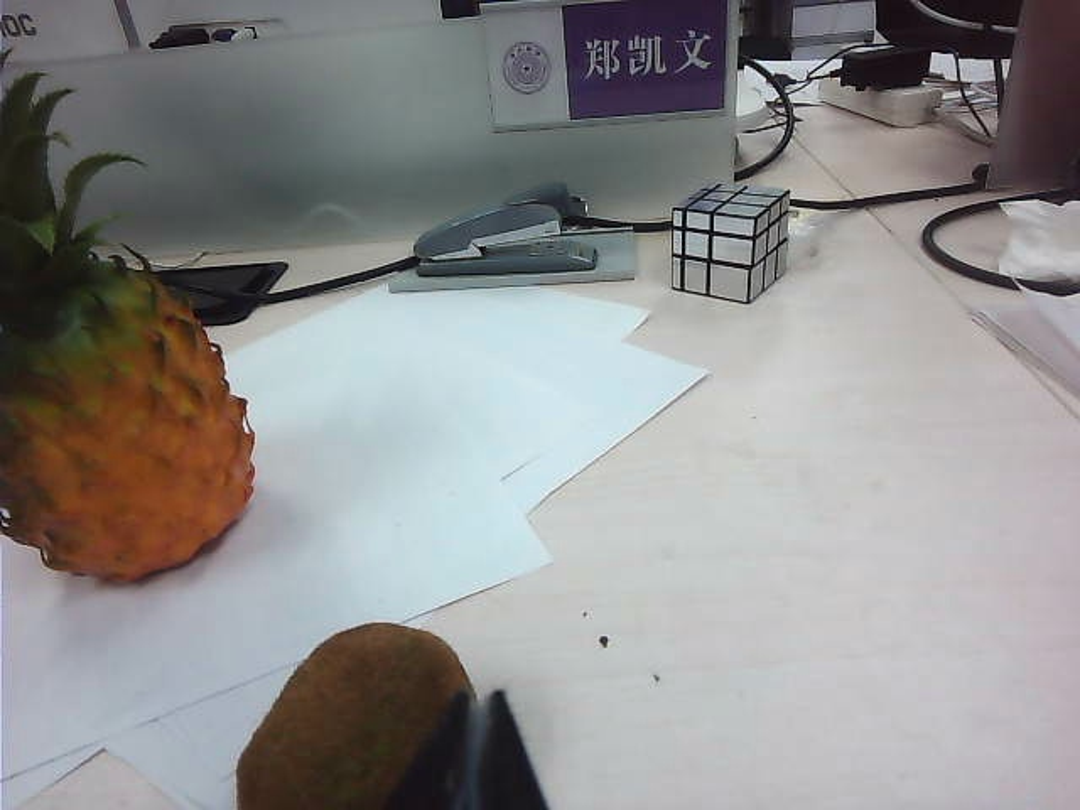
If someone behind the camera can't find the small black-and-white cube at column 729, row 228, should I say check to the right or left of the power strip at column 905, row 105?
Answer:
left
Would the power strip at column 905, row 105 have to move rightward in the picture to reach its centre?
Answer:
no
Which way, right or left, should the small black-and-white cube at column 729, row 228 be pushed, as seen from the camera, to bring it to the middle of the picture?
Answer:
left
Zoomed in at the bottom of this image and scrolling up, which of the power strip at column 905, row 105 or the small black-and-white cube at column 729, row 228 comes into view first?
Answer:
the small black-and-white cube
